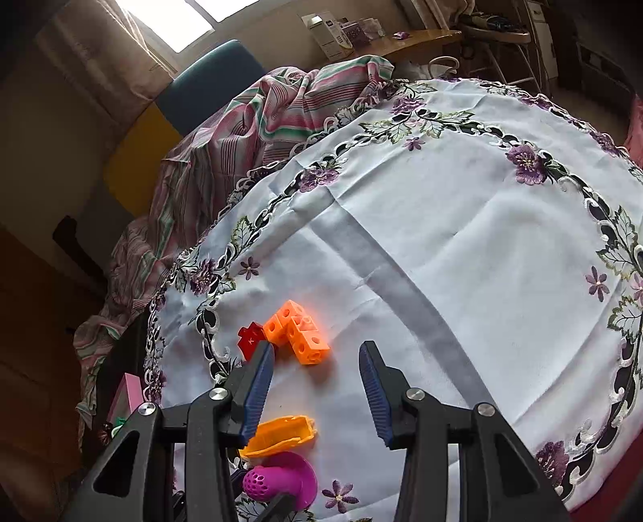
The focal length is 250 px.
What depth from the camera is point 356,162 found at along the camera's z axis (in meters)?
0.304

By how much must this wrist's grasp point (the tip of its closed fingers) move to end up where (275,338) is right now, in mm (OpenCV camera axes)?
(-39, 16, 90)

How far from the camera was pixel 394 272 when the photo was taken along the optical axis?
205 mm

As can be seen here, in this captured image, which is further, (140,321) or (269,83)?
(140,321)

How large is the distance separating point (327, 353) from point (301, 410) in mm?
55

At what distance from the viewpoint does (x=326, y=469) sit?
150 mm

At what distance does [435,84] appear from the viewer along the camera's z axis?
31.0cm

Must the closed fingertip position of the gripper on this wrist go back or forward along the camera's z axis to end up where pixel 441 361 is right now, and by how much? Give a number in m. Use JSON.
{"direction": "forward", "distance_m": 0.022}

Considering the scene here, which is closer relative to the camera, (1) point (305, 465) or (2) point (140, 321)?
(1) point (305, 465)

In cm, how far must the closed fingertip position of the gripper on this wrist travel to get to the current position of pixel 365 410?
7.7

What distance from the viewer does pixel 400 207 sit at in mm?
234

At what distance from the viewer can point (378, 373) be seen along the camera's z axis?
0.307 ft

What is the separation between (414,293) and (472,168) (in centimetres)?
16.0

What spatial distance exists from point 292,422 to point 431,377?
0.112 metres

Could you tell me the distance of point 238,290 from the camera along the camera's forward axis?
0.287 meters

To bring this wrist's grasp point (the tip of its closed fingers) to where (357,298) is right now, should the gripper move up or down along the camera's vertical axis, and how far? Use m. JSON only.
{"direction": "up", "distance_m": 0.021}

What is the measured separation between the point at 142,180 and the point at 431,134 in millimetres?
957

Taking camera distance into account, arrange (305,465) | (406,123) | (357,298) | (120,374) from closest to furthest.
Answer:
(305,465), (357,298), (406,123), (120,374)

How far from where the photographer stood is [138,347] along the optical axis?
41.1 centimetres

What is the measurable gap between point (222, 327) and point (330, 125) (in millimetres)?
374

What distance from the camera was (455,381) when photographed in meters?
0.139

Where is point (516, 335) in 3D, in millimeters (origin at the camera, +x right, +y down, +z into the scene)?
(140, 38, 127)

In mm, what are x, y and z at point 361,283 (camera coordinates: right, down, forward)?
(41, 3, 219)

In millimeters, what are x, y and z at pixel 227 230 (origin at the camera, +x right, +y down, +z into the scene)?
(-148, -83, 387)

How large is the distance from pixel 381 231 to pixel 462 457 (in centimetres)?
20.6

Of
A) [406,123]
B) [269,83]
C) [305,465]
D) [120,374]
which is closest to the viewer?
[305,465]

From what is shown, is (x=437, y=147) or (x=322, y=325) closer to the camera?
(x=322, y=325)
